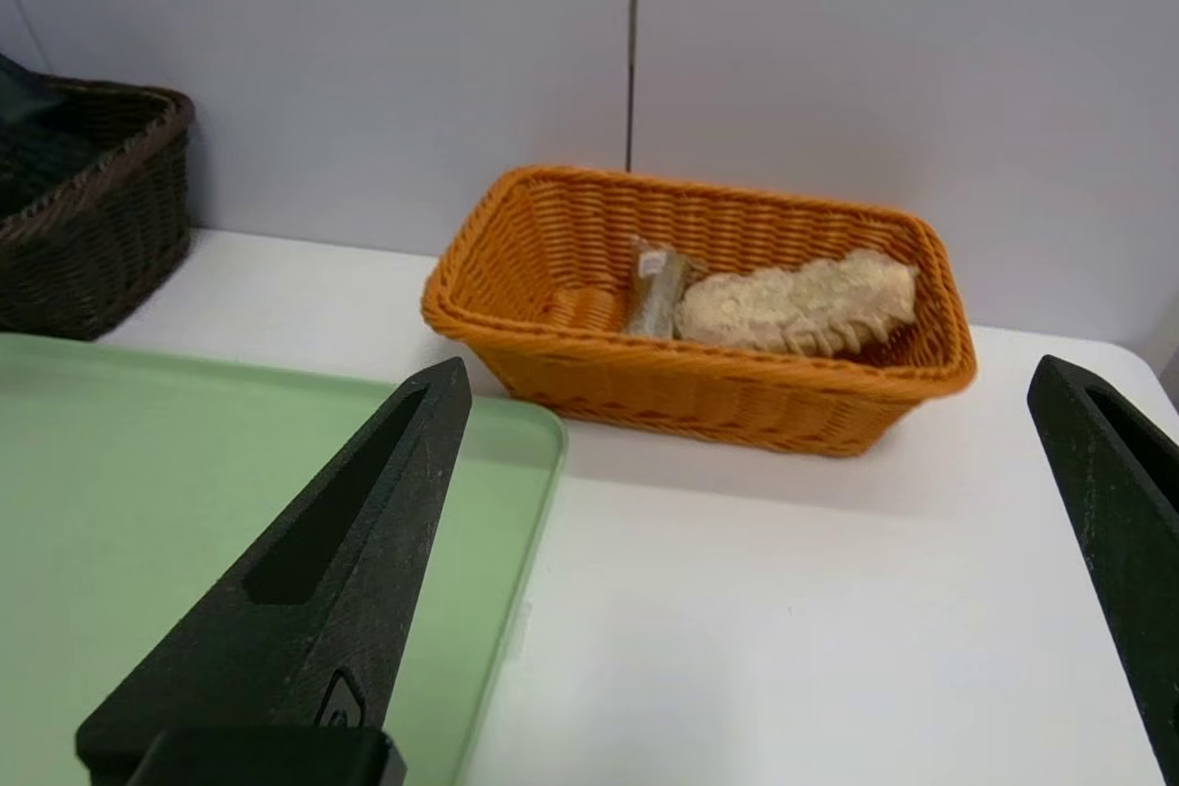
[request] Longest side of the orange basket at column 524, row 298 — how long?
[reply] 29.2 cm
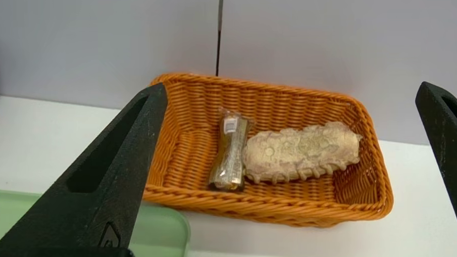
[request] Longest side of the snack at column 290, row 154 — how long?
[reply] 14.2 cm
